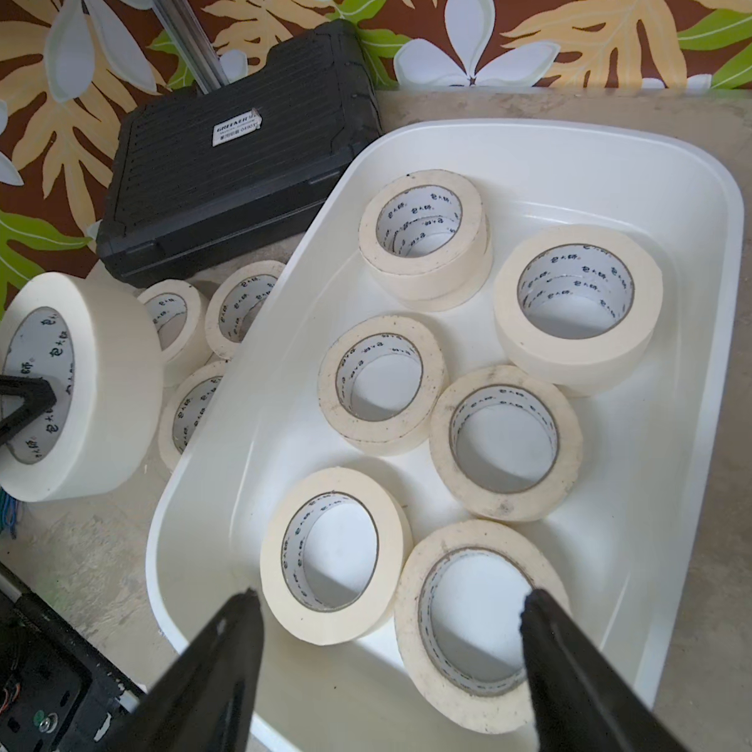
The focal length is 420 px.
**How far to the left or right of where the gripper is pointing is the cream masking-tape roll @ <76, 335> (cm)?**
left 16.0

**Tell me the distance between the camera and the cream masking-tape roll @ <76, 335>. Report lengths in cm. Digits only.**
21.7

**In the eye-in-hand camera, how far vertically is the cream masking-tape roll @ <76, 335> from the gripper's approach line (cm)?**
up 0.8

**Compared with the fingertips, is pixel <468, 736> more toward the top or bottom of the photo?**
bottom

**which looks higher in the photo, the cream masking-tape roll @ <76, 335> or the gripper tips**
the cream masking-tape roll @ <76, 335>

